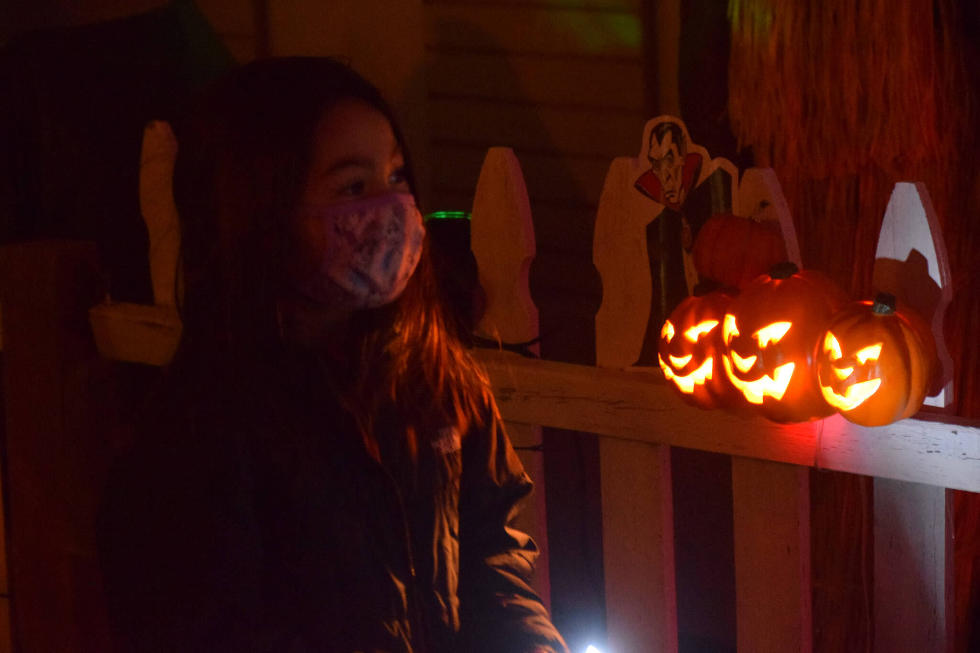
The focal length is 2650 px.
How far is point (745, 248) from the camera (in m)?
2.749
